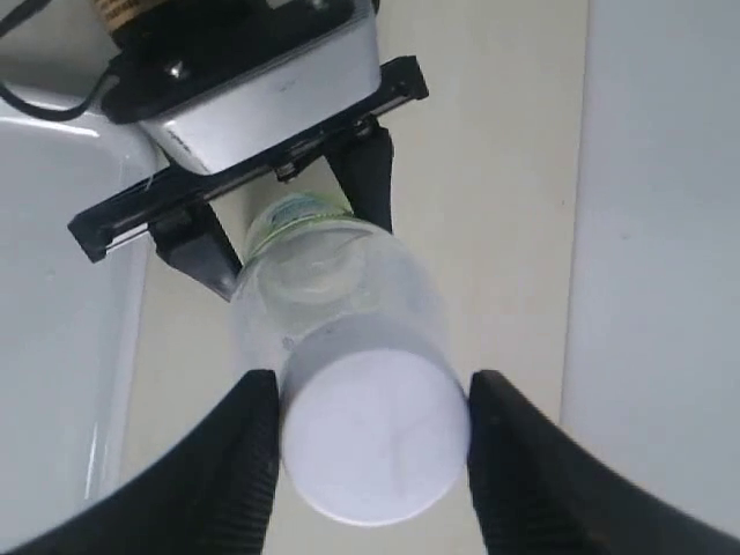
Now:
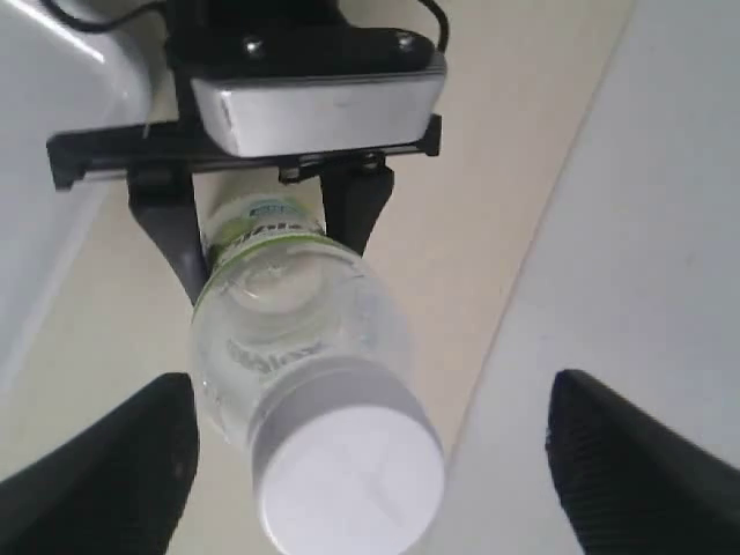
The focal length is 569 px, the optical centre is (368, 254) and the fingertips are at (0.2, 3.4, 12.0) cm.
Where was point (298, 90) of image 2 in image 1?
[233, 92]
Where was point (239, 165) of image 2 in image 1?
[245, 179]
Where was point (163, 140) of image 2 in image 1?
[165, 185]
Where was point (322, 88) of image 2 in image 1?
[253, 81]
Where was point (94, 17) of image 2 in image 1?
[75, 102]
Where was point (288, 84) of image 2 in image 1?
[222, 91]
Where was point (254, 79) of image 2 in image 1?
[192, 97]
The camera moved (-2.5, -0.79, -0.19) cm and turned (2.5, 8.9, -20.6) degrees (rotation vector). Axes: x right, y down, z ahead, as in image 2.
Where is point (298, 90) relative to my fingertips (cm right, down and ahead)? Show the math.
Match in image 1: (233, 92)
Lens distortion: small
With the camera's turn undone = (233, 92) rotated by (-2.5, -8.9, 20.6) degrees = (204, 58)
Parallax in x = 204 - 298 = -94 px
Pixels from centre = 204 - 368 = -164 px
Depth = (focal length * move right - pixels from centre * move ahead) / parallax = (569 * (-2.5) - (-164) * (-0.19)) / (-94) = (-1422.5 - 31.16) / (-94) = -1453.66 / (-94) = 15.5 cm
Right of the camera = (x - centre x) * depth / focal length = (298 - 368) * 15.5 / 569 = -1.9 cm
Down from the camera = (y - centre y) * depth / focal length = (90 - 254) * 15.5 / 569 = -4.5 cm
Offset = (right, down, depth) - fingertips = (-1.9, -4.5, 15.5) - (0.2, 3.4, 12.0) = (-2.1, -7.9, 3.5) cm
Between the fingers? no
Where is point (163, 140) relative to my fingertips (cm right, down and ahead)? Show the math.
Match in image 1: (165, 185)
Lens distortion: small
With the camera's turn undone = (165, 185) rotated by (-2.5, -8.9, 20.6) degrees = (99, 119)
Parallax in x = 99 - 163 = -64 px
Pixels from centre = 99 - 368 = -269 px
Depth = (focal length * move right - pixels from centre * move ahead) / parallax = (569 * (-2.5) - (-269) * (-0.19)) / (-64) = (-1422.5 - 51.11) / (-64) = -1473.61 / (-64) = 23.0 cm
Right of the camera = (x - centre x) * depth / focal length = (163 - 368) * 23.0 / 569 = -8.3 cm
Down from the camera = (y - centre y) * depth / focal length = (140 - 254) * 23.0 / 569 = -4.6 cm
Offset = (right, down, depth) - fingertips = (-8.3, -4.6, 23.0) - (0.2, 3.4, 12.0) = (-8.5, -8.0, 11.0) cm
Between the fingers? no
